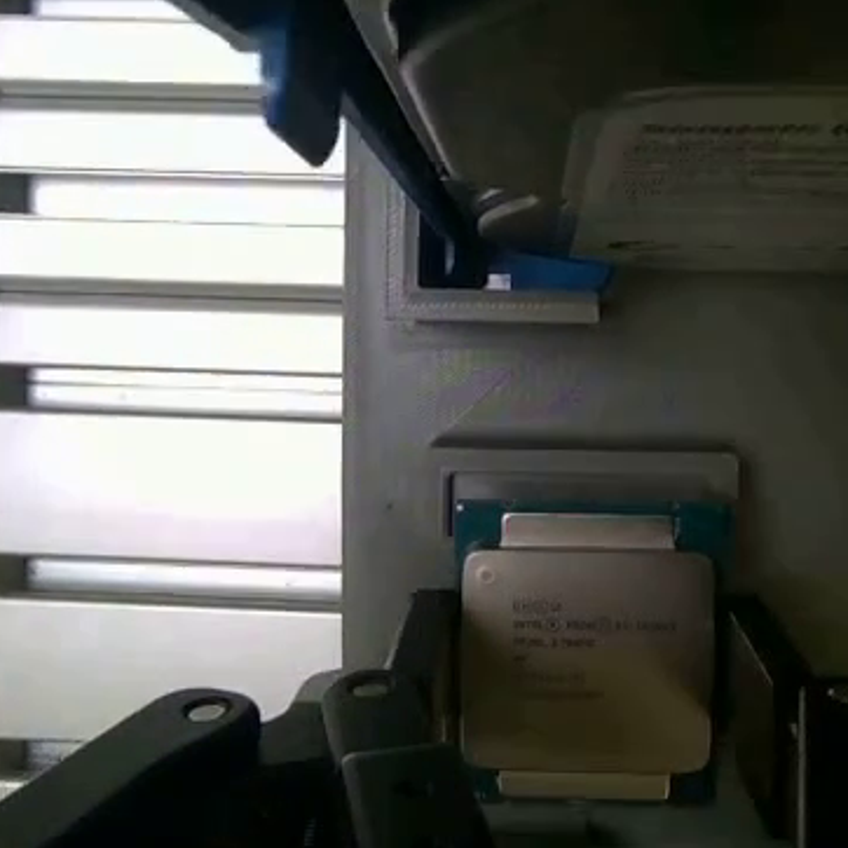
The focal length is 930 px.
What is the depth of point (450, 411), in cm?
18.0
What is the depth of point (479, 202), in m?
0.113
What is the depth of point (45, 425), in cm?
19.1
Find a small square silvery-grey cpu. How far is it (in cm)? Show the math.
Position in the image: (586, 647)
Edge pixels: (586, 551), (586, 774)
Size in pixels = 774 − 551 = 223 px
Actual size ≈ 3.5 cm
Distance = focal length × actual size ÷ size in pixels = 930 × 3.5 ÷ 223 = 14.6 cm
